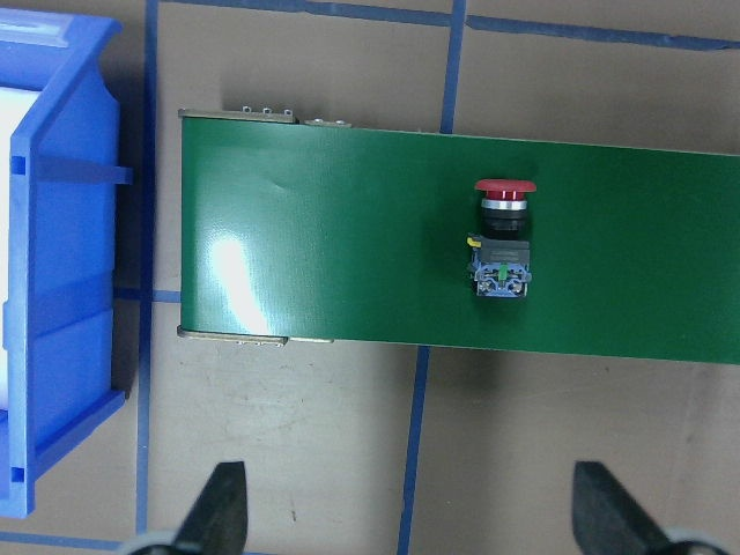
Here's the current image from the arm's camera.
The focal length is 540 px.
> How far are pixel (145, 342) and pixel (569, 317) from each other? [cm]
About 34.4cm.
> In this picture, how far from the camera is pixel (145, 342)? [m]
About 0.458m.
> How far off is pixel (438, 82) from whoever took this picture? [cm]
About 42.6cm.
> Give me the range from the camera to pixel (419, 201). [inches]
About 14.6in.
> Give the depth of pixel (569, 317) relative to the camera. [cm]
About 38.3cm.
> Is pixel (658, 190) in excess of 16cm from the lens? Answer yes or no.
Yes.
